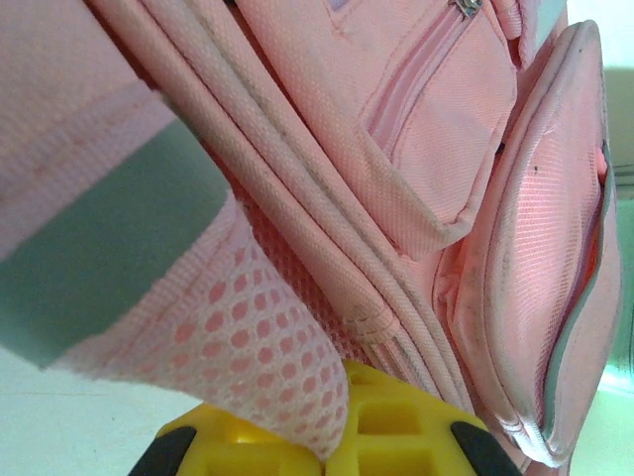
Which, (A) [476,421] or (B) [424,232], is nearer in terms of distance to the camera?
(A) [476,421]

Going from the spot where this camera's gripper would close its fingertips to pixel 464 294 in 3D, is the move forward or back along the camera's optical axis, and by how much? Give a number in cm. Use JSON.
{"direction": "forward", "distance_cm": 3.8}

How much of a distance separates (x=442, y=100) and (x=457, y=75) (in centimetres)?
1.4

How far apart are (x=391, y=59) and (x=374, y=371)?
0.084 meters

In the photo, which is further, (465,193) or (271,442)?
(465,193)

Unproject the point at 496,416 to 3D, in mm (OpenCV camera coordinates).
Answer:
(69, 69, 149)

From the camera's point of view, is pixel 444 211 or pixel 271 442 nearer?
pixel 271 442

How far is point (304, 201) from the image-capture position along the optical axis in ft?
0.269

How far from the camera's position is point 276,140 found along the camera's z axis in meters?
0.075

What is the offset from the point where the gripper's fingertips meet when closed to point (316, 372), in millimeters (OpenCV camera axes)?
(-2, -14, -32)

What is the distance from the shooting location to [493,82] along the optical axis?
14.5 cm

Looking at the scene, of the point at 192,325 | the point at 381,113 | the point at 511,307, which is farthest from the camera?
the point at 511,307

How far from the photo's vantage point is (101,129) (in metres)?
0.048

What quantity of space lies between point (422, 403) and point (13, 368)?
0.425 ft

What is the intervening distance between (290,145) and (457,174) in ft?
0.225

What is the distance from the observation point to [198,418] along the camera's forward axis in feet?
0.217

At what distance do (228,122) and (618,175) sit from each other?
0.799 meters

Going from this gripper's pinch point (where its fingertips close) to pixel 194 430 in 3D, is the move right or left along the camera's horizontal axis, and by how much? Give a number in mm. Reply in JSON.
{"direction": "left", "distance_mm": 21}

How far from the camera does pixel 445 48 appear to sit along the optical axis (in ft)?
0.408

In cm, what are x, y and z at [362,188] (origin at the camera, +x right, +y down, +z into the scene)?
(1.1, -1.2, 9.3)

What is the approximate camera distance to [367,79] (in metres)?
0.102

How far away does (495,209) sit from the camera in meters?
0.137

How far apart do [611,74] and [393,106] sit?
54.6cm

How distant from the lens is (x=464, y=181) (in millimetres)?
127

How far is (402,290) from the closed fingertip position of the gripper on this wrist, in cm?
3.0

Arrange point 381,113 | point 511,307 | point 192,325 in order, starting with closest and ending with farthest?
1. point 192,325
2. point 381,113
3. point 511,307

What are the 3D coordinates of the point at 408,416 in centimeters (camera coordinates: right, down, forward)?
(1.6, 3.2, 6.9)
